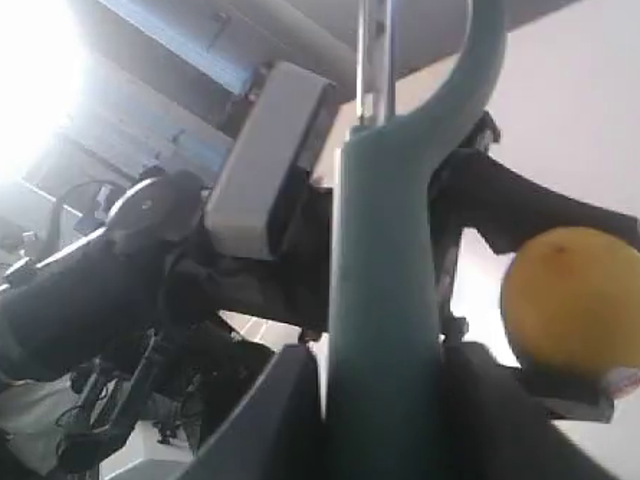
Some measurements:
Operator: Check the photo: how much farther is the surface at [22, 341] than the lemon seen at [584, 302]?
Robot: 0.127 m
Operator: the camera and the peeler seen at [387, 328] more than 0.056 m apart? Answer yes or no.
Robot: yes
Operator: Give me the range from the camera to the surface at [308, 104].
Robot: 0.299 m
